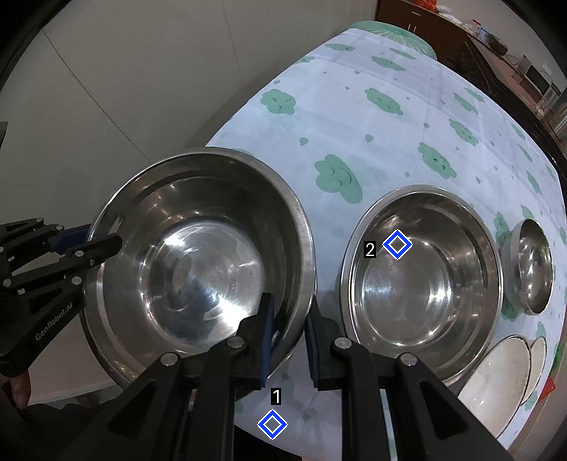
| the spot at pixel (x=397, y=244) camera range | 203 millimetres |
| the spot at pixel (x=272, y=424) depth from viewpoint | 164 millimetres |
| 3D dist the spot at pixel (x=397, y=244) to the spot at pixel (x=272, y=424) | 227 millimetres |
